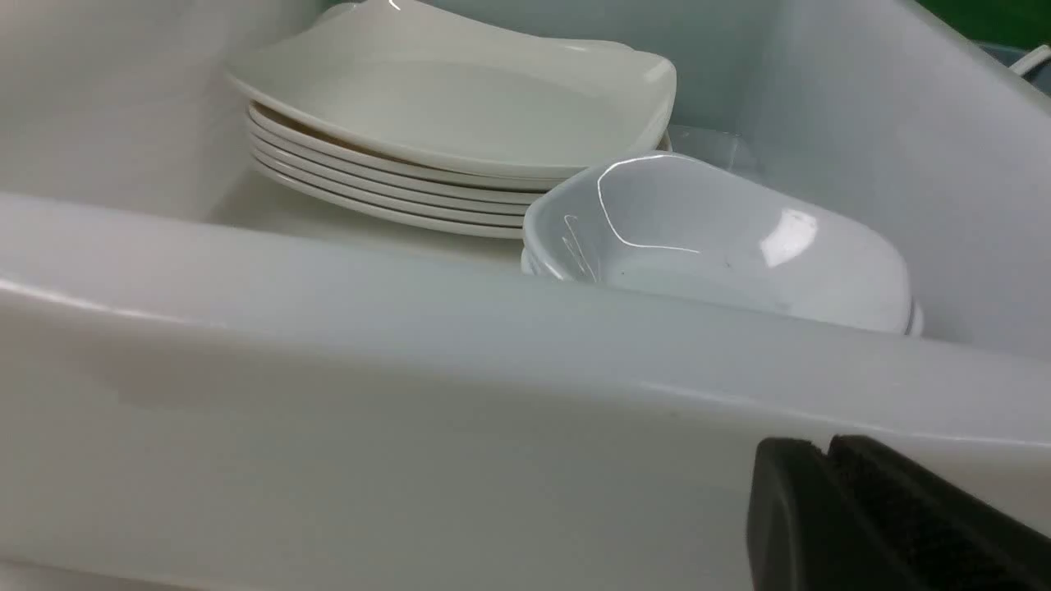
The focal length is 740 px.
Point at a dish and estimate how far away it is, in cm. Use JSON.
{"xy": [345, 79], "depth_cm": 46.4}
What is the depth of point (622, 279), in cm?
27.6
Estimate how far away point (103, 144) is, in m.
0.33
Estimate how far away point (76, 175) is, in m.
0.31
